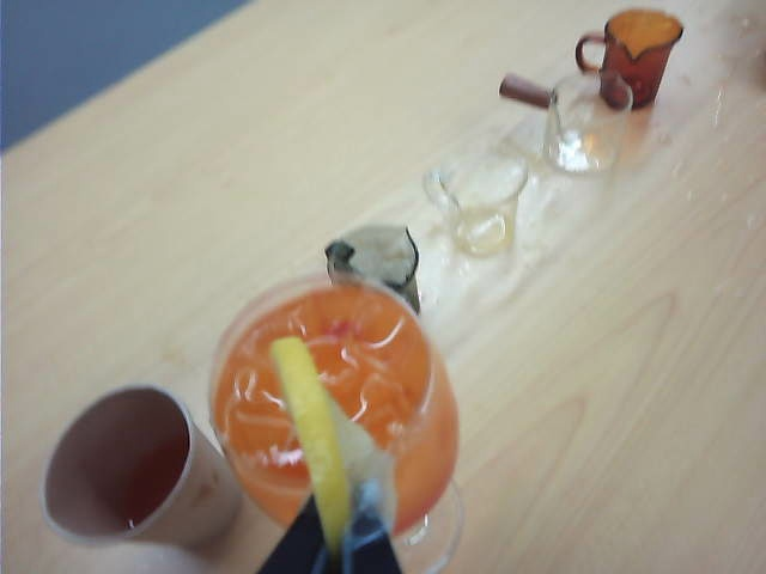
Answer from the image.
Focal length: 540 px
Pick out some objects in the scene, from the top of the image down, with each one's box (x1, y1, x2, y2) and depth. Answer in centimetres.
amber glass pitcher: [576, 10, 683, 109], 46.1 cm
glass of orange drink: [211, 276, 462, 572], 16.4 cm
white cup: [41, 386, 241, 545], 31.2 cm

